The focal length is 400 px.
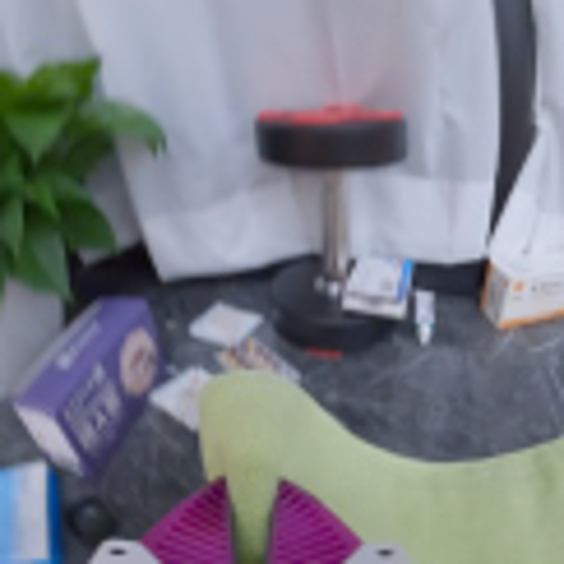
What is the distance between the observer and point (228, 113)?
0.452 meters

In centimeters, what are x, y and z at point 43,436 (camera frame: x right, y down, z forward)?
(-21.5, 13.6, 30.0)

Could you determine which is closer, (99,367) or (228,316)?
(99,367)

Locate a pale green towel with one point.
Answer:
(432,483)

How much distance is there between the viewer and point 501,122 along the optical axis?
0.429 m

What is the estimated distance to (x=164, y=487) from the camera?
316 millimetres

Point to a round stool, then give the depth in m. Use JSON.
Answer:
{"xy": [330, 145], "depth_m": 0.354}

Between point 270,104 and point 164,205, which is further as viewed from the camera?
point 164,205

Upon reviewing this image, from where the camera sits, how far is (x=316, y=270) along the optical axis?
1.728ft

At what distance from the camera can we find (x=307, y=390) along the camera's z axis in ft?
1.370

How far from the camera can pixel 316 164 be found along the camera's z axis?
36.5 cm

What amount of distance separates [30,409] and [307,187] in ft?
1.355

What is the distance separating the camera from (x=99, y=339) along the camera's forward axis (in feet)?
1.179

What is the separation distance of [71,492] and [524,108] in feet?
2.252

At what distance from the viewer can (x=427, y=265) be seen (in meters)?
0.531

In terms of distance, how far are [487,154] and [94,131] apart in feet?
1.482

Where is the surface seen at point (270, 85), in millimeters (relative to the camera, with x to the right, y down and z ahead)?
(-10, -230, 431)

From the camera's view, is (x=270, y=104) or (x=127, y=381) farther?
(x=270, y=104)

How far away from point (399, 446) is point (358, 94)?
0.385 meters
